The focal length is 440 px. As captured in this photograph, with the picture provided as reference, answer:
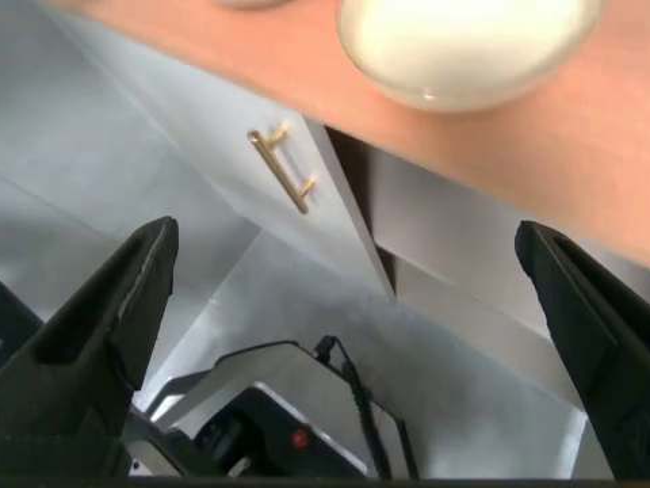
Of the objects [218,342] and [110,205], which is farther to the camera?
[218,342]

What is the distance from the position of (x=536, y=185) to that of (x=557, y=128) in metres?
0.038

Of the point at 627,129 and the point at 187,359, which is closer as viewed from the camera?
the point at 627,129

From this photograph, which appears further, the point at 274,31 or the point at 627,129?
the point at 274,31

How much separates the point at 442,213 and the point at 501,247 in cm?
9.3

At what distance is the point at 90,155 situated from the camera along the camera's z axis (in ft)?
2.203

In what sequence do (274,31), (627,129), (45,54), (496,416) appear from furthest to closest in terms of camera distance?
(496,416), (45,54), (274,31), (627,129)

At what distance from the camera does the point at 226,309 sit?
1157mm

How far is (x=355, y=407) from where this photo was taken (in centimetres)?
83.2

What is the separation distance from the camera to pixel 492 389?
0.885m

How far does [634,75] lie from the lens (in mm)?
245

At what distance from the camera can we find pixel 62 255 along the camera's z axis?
734mm

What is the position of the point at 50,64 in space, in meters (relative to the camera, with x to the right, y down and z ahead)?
(-0.357, -0.234, 0.567)

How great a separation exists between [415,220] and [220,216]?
0.493m

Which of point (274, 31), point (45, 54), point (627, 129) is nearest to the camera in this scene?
point (627, 129)

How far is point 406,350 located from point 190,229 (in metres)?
0.532

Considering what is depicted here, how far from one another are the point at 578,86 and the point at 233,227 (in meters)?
0.873

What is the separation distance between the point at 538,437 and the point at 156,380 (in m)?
0.910

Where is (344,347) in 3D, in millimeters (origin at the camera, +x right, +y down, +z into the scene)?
(45, 238, 1016)

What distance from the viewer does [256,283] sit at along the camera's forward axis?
1148mm

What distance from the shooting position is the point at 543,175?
0.232m

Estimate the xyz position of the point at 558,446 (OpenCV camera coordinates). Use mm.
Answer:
(427, 371, 813)

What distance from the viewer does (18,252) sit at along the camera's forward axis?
0.672m
